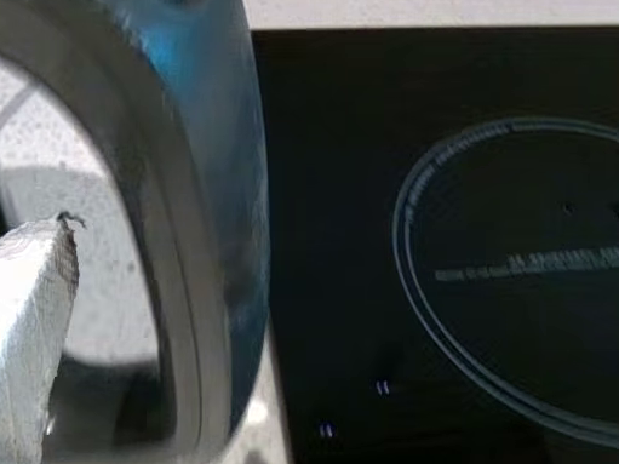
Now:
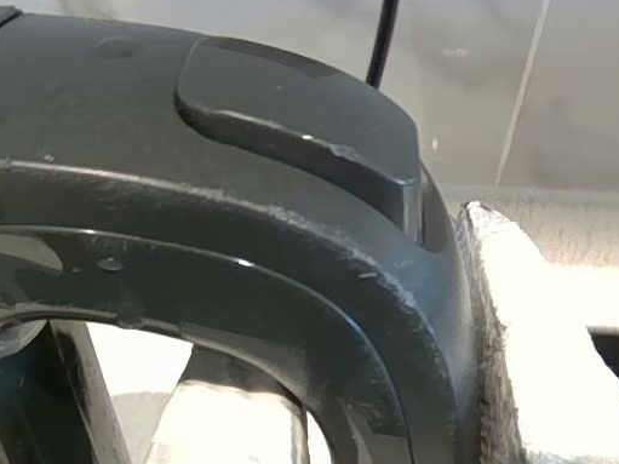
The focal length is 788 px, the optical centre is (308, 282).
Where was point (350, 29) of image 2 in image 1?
out of view
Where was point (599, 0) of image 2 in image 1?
out of view
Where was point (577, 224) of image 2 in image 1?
out of view
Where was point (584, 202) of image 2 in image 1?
out of view
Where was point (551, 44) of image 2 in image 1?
out of view
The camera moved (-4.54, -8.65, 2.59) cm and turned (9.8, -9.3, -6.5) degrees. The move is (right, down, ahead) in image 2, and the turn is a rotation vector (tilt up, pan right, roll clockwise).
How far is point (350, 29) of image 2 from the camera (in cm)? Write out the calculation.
Same point in image 1: out of view, so can't triangulate
Estimated depth ≈ 38.6 cm
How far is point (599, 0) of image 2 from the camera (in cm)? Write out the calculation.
Same point in image 1: out of view, so can't triangulate
Estimated depth ≈ 37.8 cm
